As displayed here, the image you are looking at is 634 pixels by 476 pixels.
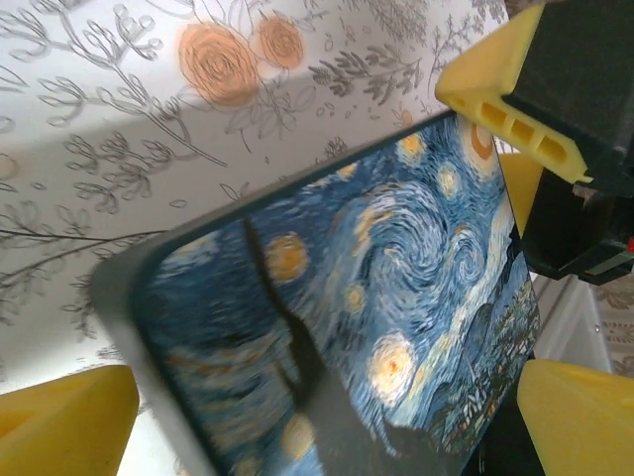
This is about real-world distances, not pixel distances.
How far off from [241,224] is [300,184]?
0.022m

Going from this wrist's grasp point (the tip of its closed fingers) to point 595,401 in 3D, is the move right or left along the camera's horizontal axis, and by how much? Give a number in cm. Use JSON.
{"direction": "right", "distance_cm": 4.8}

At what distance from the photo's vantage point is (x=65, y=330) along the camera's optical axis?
13.2cm

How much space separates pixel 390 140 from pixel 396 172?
0.036ft

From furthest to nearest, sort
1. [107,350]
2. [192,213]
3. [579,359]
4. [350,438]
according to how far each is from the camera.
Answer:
[579,359] > [192,213] > [107,350] > [350,438]

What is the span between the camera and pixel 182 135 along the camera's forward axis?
163 mm

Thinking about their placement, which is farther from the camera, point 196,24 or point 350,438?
point 196,24

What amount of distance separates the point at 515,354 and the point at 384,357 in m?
0.095

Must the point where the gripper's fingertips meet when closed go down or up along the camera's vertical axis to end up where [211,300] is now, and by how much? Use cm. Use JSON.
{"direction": "up", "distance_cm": 2.0}

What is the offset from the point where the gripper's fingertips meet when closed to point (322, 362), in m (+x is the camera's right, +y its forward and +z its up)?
(-0.001, 0.013, 0.000)

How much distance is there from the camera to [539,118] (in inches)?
4.58

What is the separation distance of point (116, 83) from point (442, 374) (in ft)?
0.544

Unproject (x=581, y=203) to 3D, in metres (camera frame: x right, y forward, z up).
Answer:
(0.134, 0.197, 0.018)

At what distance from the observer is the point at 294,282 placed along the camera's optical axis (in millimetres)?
102

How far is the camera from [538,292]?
14.91 inches

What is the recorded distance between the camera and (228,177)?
17.5 cm

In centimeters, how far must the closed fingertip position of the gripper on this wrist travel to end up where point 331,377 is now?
1.5

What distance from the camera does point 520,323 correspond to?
0.187m

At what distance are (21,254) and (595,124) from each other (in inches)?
7.13

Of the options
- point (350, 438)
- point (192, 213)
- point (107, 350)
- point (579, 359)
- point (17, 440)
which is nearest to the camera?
point (17, 440)

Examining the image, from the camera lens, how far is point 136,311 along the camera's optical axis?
0.076 metres

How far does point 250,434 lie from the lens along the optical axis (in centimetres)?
9.0

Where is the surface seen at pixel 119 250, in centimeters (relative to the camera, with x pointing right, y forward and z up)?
(-7.5, 14.4, -0.4)

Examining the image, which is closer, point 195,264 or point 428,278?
point 195,264

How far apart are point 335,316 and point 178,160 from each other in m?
0.098

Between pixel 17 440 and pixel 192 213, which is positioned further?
pixel 192 213

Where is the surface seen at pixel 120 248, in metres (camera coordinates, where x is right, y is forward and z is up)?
(-0.075, 0.144, -0.004)
